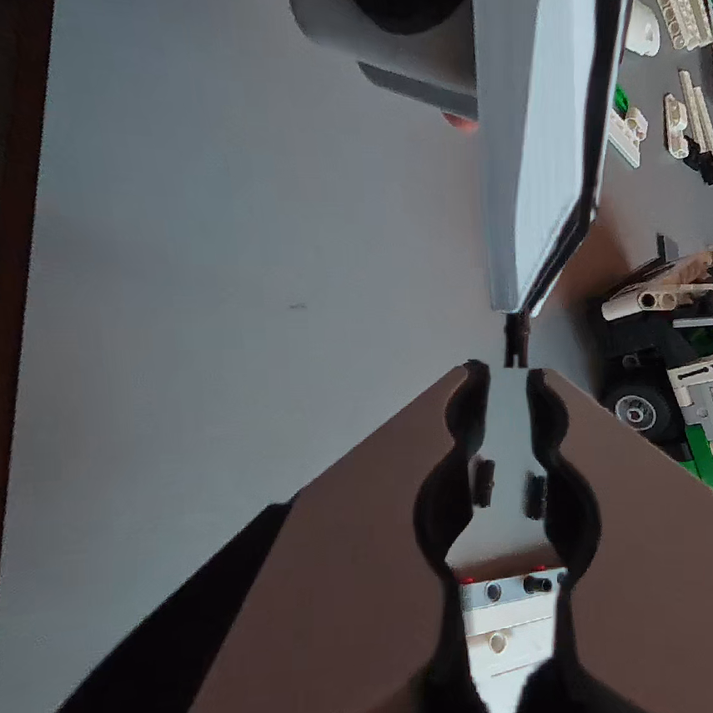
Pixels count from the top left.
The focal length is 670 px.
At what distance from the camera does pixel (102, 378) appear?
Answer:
Around 16.3 cm
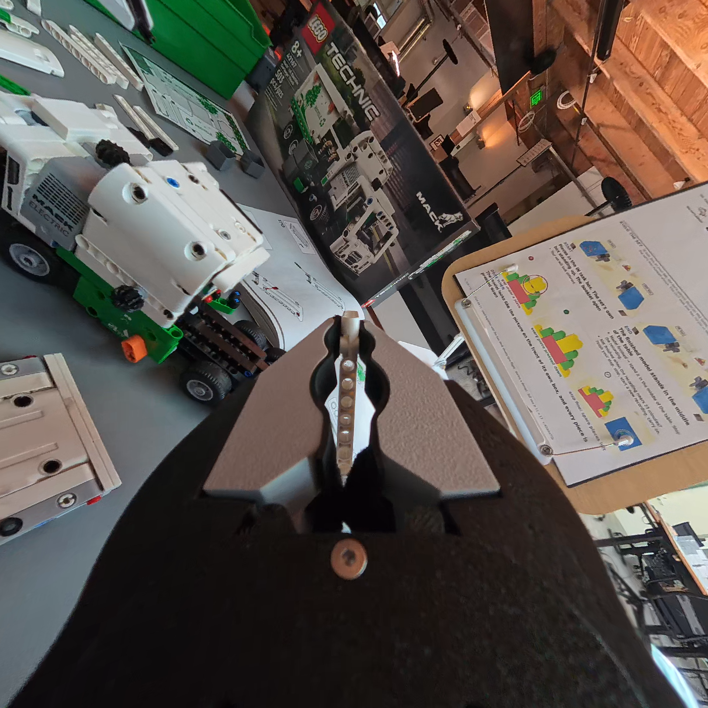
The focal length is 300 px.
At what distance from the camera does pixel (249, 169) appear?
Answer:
Around 39.5 cm
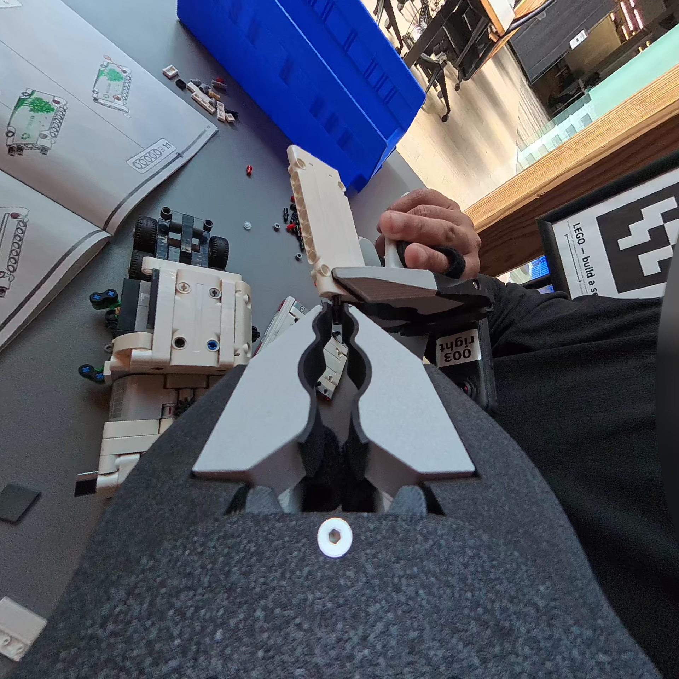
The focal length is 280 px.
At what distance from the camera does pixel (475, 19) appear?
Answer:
Around 242.0 cm
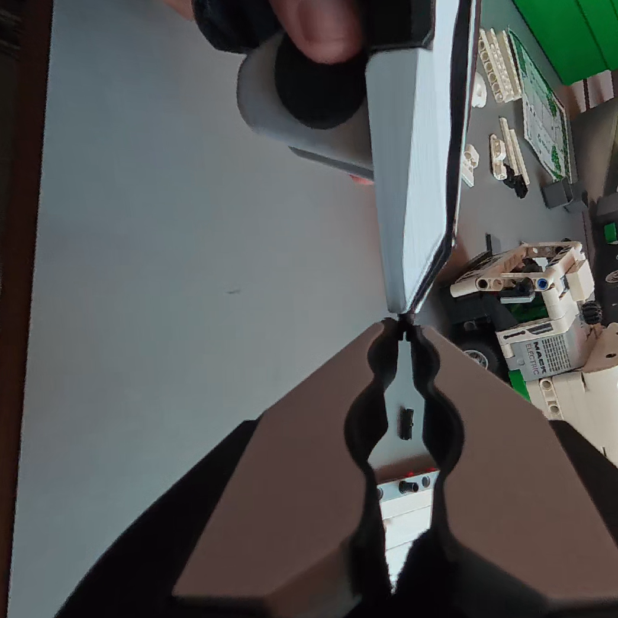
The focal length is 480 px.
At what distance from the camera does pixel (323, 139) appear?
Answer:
Around 13.8 cm
